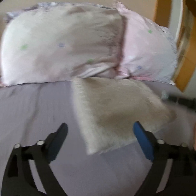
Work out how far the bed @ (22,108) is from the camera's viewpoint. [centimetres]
17.8 centimetres
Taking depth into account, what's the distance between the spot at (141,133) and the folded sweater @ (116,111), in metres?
0.082 metres
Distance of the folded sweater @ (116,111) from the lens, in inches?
6.5 inches
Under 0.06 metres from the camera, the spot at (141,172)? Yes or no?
no
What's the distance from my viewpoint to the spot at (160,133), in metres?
0.181 metres
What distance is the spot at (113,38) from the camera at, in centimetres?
29.4 centimetres
